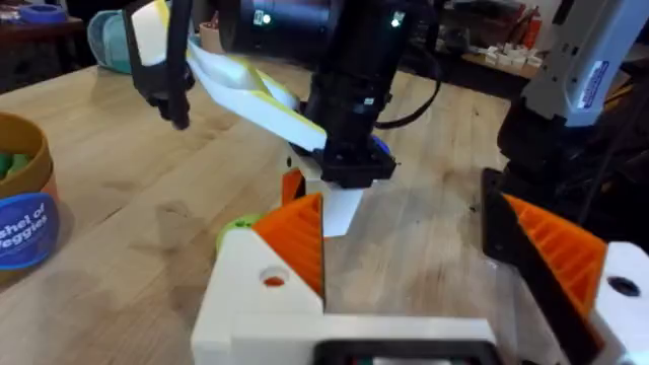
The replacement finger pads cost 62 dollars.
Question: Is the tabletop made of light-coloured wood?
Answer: Yes, it is.

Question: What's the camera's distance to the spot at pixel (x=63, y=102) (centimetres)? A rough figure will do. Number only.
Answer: 55

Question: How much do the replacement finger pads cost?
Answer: The replacement finger pads cost 62 dollars.

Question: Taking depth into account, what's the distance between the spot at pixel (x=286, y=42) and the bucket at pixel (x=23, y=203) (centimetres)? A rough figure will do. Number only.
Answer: 22

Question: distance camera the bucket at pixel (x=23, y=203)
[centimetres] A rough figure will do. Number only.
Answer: 27

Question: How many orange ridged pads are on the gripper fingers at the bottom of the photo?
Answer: There are two orange ridged pads on those fingers.

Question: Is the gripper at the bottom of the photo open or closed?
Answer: The gripper is open.

